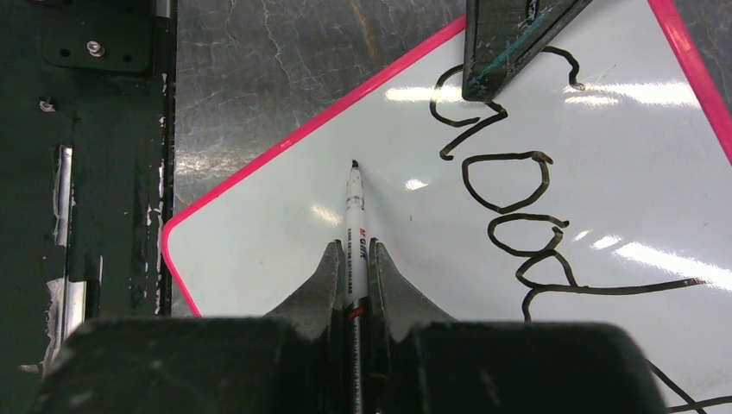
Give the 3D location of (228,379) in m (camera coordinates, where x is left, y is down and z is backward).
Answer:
(0.011, 0.014, -0.031)

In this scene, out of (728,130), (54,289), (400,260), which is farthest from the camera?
(54,289)

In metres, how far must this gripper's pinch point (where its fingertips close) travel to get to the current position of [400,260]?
0.048

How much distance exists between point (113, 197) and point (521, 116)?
11.02 inches

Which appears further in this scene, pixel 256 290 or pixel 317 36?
pixel 317 36

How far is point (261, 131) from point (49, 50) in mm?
157

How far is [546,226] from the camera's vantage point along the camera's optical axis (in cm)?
16.1

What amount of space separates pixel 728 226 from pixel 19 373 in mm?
396

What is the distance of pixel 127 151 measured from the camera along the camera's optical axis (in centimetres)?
28.0

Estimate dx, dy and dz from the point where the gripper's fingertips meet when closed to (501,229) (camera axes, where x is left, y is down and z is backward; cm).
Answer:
(-6.4, -0.7, -1.9)

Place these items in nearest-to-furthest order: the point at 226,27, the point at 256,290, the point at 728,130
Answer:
the point at 728,130
the point at 256,290
the point at 226,27

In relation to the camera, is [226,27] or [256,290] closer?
[256,290]

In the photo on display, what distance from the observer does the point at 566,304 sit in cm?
16.6

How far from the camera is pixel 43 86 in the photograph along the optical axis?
267 mm

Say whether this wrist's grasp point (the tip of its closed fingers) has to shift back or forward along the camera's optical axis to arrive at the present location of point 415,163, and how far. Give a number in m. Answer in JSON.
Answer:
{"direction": "forward", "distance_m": 0.027}

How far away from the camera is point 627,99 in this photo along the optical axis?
5.58 inches

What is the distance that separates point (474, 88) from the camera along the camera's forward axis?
154 mm

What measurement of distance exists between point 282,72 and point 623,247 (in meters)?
0.276

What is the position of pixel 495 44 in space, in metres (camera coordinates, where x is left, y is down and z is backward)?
(-0.051, -0.064, -0.145)

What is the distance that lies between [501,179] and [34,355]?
1.038ft

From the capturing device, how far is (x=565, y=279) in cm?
16.3

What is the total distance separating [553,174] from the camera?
0.156 metres

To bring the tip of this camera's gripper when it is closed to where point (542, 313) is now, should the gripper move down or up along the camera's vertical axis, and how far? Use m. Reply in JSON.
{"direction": "down", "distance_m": 0.032}

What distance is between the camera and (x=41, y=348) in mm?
252

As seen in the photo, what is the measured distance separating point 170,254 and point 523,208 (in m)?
0.224

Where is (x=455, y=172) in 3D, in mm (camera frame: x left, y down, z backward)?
(-42, -16, -171)

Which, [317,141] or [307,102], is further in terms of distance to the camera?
[307,102]
